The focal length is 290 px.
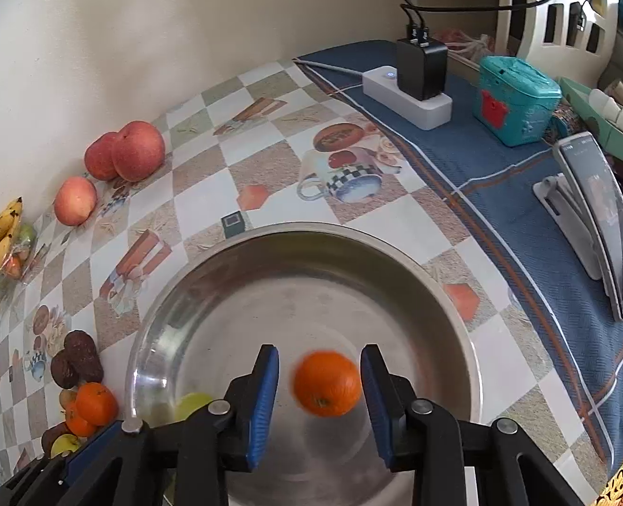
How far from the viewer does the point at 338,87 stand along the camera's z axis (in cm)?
34.6

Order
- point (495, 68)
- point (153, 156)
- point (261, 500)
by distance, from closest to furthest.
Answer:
point (261, 500) → point (495, 68) → point (153, 156)

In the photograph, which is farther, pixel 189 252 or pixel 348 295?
pixel 189 252

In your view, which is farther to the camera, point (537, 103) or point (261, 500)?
point (537, 103)

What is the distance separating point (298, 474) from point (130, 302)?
0.211 meters

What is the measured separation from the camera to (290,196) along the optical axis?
9.97 inches

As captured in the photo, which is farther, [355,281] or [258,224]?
[258,224]

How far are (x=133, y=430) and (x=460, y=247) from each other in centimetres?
22.3

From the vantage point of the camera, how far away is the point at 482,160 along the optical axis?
9.36 inches

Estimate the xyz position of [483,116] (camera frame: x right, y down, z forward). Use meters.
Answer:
(0.192, -0.161, 0.262)

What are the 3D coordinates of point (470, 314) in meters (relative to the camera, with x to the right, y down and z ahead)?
(0.110, 0.041, 0.176)

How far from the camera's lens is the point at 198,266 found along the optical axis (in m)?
0.201

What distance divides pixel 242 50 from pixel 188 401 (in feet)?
1.622

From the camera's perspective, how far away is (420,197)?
22.9cm

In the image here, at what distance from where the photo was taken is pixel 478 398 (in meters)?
0.122

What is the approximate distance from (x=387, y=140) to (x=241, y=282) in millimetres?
187

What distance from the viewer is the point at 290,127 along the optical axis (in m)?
0.296

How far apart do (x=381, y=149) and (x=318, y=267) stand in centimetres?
13.3

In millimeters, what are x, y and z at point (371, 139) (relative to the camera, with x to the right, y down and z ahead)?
(57, -111, 263)

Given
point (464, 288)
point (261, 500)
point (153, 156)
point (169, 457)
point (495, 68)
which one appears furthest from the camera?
point (153, 156)

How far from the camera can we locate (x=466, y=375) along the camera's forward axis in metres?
0.132

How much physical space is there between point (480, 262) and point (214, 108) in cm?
39.3

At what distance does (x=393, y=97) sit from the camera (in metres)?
0.289
